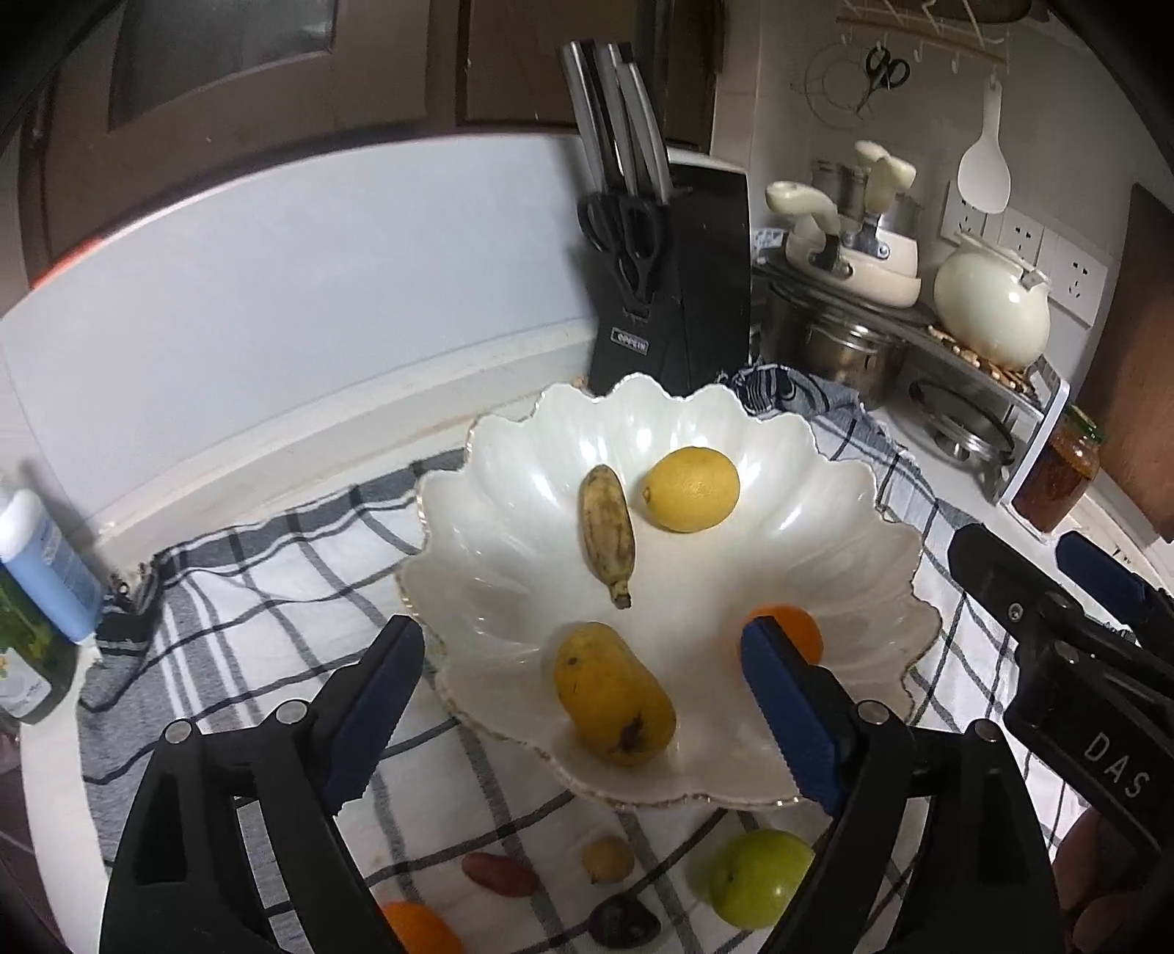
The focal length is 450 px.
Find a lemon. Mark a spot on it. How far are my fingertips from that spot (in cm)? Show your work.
Where the fingertips would meet: pixel (581, 616), depth ≈ 13.1 cm
Lemon: pixel (692, 489), depth ≈ 27.3 cm
Ahead = object depth - fingertip depth = 27.3 - 13.1 = 14.2 cm
Right of the fingertips ≈ 6.8 cm
Down from the fingertips ≈ -4.1 cm
Distance = √(ahead² + right² + down²) = √(14.2² + 6.8² + (-4.1)²) = 16.3 cm
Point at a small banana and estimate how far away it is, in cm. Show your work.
Position in the image: (607, 534)
Edge pixels: (582, 542), (633, 533)
Apparent span = √((633 - 582)² + (542 - 533)²) = 52 px
Actual span ≈ 3.1 cm
Distance from the camera = focal length · actual span / apparent span = 450 · 3.1 / 52 = 26.8 cm
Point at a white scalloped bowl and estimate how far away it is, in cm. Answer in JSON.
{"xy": [844, 470], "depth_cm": 27.1}
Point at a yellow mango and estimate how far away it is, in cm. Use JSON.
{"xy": [613, 694], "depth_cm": 17.0}
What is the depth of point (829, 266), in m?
0.387
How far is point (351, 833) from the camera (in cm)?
15.0
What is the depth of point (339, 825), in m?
0.152
